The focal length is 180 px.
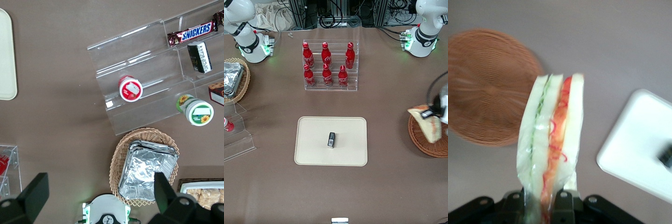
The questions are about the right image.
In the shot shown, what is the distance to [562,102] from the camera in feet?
0.492

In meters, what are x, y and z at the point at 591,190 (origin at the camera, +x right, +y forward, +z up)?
(0.102, 0.576, -0.253)

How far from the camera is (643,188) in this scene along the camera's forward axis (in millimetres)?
567

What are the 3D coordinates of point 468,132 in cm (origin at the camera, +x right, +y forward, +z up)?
(-24.9, 50.4, -5.5)

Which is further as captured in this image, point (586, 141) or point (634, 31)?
point (586, 141)

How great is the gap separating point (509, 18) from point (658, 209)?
73.8cm

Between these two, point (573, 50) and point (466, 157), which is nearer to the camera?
point (573, 50)

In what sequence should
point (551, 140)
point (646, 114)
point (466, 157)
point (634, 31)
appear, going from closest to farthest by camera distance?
point (551, 140) < point (634, 31) < point (646, 114) < point (466, 157)

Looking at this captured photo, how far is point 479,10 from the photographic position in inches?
18.66

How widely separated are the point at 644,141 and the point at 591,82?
9.49 inches

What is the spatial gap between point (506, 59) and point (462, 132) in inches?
8.93

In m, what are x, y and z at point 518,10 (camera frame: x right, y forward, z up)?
(-0.105, 0.469, 0.260)

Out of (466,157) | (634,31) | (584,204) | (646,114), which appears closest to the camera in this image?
(584,204)

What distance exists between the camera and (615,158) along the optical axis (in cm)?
54.7

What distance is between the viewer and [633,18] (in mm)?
462

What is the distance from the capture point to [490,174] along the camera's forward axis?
576 mm

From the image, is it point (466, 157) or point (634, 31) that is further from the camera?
point (466, 157)

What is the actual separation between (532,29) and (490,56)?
0.131 meters

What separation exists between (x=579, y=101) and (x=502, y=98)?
0.397 metres

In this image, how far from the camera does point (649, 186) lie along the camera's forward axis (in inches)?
22.19

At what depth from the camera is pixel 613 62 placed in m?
0.488

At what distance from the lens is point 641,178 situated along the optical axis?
21.98 inches

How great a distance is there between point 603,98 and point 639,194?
1.121 ft
